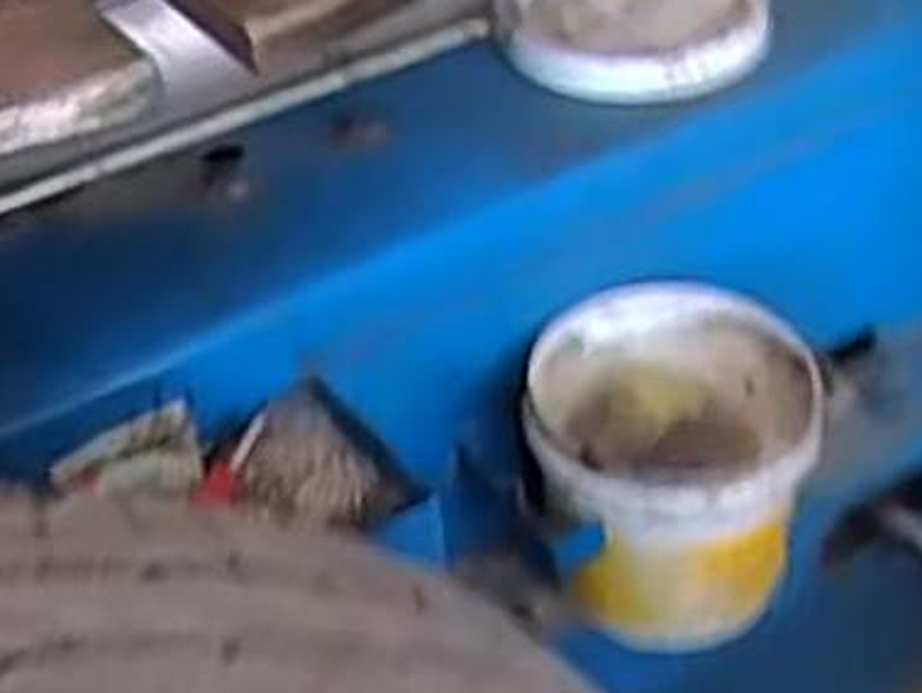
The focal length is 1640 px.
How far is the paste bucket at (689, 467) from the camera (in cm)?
74.0
